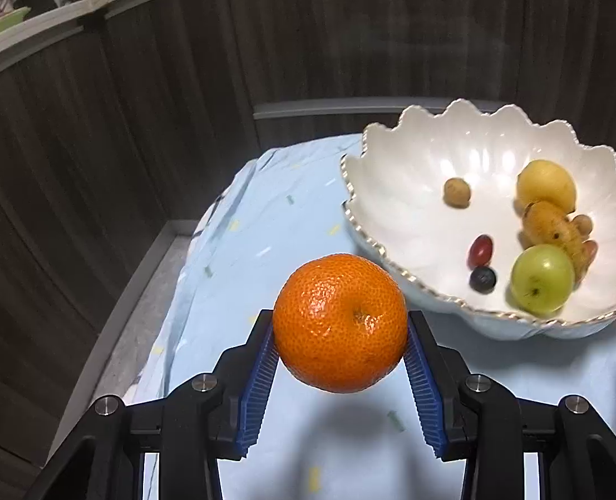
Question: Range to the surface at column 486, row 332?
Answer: 17.4 cm.

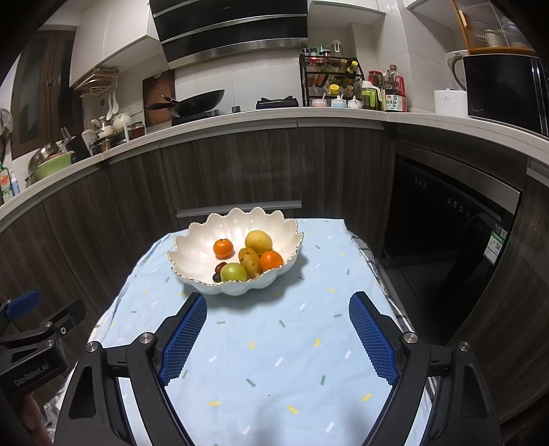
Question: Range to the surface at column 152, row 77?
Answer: 95.2 cm.

